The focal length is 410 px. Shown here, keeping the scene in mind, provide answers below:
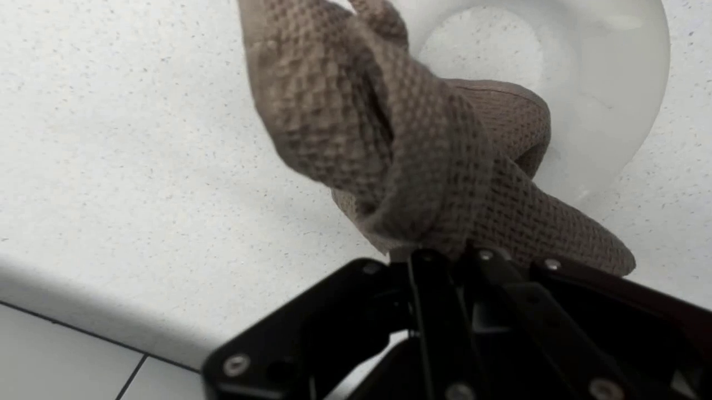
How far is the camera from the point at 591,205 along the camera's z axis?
1.299 ft

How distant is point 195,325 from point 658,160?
21.06 inches

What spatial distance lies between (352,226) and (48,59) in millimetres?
317

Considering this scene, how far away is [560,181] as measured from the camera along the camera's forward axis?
0.354 metres

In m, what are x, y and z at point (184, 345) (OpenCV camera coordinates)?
(-0.228, 0.195, 0.529)

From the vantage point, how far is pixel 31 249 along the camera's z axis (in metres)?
0.469

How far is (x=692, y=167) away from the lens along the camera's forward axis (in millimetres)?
371

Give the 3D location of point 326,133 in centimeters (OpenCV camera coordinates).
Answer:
(-1.0, -1.8, 11.8)

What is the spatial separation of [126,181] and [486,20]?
0.374 m

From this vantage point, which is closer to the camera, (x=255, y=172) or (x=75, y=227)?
(x=255, y=172)

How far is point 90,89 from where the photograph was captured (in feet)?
1.223

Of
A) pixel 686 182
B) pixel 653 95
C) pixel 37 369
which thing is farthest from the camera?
pixel 37 369

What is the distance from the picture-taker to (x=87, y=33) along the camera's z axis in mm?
349

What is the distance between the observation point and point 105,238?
0.454 m

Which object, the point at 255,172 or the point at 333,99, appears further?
the point at 255,172

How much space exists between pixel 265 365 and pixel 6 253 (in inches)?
21.83

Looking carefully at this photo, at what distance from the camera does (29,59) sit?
1.193ft

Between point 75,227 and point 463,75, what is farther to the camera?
point 75,227

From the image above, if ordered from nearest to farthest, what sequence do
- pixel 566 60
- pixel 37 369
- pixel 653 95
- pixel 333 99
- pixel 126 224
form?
pixel 333 99, pixel 653 95, pixel 566 60, pixel 126 224, pixel 37 369

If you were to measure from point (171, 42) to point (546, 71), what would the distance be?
1.041 ft

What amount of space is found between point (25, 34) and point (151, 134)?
0.127 meters

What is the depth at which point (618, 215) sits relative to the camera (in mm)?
398

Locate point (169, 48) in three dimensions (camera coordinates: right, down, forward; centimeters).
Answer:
(-16.4, -12.7, 35.0)
